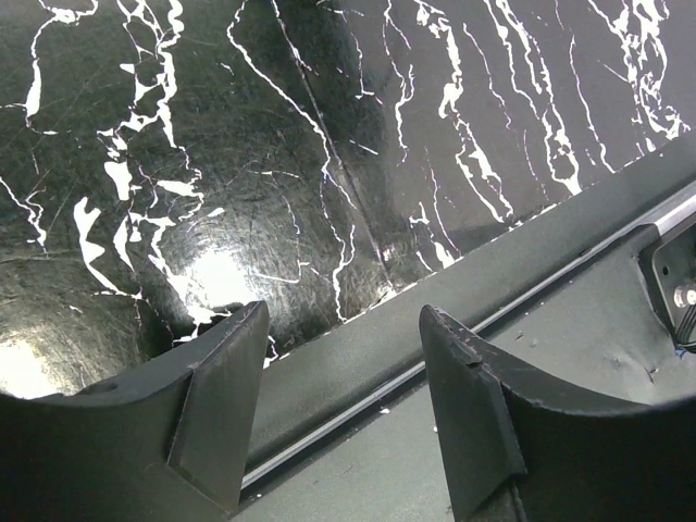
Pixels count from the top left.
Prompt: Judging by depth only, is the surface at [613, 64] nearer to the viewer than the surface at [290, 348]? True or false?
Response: False

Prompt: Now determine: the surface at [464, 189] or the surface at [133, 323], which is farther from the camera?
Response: The surface at [464, 189]

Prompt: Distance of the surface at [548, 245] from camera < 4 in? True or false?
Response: False

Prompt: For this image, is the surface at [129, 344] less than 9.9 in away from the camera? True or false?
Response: True

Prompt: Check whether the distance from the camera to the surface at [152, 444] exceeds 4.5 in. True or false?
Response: False

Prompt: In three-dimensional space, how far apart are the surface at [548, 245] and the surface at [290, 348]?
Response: 6.9 in

